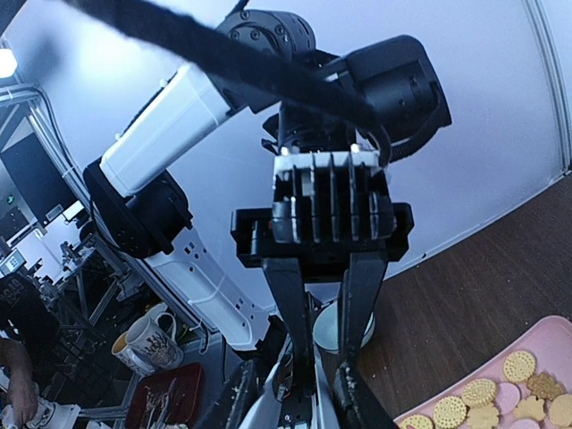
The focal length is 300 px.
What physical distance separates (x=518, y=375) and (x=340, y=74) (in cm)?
41.1

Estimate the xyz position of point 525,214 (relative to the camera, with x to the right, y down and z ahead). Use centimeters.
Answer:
(47.8, 0.4, 48.8)

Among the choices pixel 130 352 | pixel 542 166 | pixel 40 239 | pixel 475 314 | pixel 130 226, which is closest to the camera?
pixel 130 226

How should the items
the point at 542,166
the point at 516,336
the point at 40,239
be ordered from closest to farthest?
the point at 516,336 → the point at 542,166 → the point at 40,239

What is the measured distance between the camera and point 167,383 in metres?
0.59

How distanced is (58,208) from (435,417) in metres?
0.89

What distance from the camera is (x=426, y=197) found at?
1.874 feet

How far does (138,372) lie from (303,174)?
2.675ft

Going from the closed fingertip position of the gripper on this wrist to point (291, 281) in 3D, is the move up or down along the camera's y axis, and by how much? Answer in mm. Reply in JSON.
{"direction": "up", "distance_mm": 21}

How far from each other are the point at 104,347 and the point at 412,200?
10.639ft

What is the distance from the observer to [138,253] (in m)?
0.32

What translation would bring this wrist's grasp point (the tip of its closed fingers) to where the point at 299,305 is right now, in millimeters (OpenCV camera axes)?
(3, -9, 52)

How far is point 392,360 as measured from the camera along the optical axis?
1.400 feet

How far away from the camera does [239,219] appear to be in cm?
16.2

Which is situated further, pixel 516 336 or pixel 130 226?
pixel 516 336

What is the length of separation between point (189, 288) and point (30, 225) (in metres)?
4.12

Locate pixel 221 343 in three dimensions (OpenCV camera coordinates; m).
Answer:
(-0.168, 0.318, 0.674)

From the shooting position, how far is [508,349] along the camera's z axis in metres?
0.32

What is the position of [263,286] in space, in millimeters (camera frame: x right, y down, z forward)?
(-62, 168, 672)

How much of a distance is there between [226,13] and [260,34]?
0.36 meters

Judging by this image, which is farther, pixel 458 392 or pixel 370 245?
pixel 458 392

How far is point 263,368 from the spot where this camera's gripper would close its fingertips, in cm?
37.5

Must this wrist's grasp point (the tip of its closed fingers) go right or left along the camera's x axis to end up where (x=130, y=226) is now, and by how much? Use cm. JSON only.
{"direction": "left", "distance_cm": 17.5}

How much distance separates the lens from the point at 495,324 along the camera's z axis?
1.206 feet

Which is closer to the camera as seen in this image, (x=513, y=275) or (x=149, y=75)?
(x=513, y=275)

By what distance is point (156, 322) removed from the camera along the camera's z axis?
67.8 centimetres

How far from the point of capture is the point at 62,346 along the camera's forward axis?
2.05 meters
